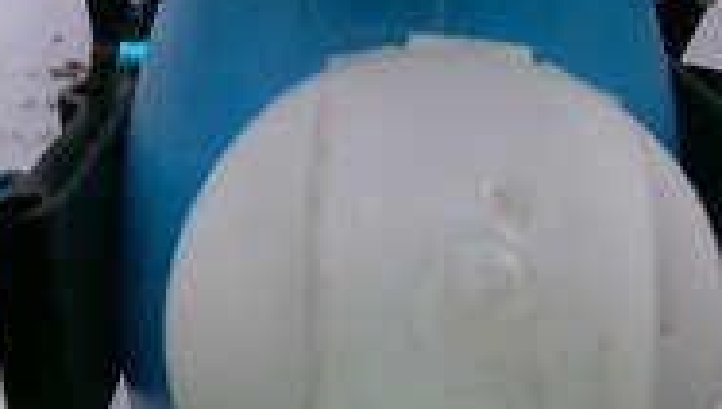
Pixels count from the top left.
Question: Estimate the camera's range to pixel (584, 133). Measure in centimeters.
Answer: 6.0 centimeters

Question: Estimate the camera's range to pixel (499, 79). Measure in centimeters.
Answer: 6.3 centimeters

Question: Estimate the camera's range to pixel (129, 337). Measure in centimeters.
Answer: 8.8 centimeters

Question: Estimate the camera's range to pixel (577, 25). Measure in centimeters.
Answer: 7.7 centimeters

Question: Estimate the camera's range to pixel (198, 1). Measure in centimeters.
Answer: 8.2 centimeters

